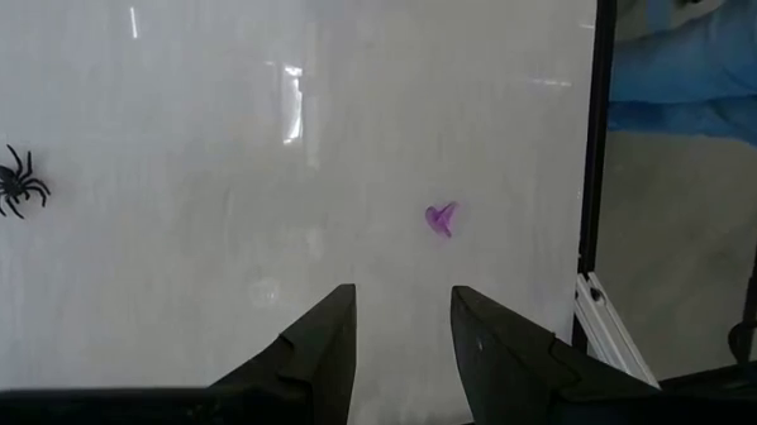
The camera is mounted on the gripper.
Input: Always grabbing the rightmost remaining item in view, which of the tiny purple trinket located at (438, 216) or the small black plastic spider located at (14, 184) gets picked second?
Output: the small black plastic spider
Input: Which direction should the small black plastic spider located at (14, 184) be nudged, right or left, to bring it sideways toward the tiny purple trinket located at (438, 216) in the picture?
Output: right
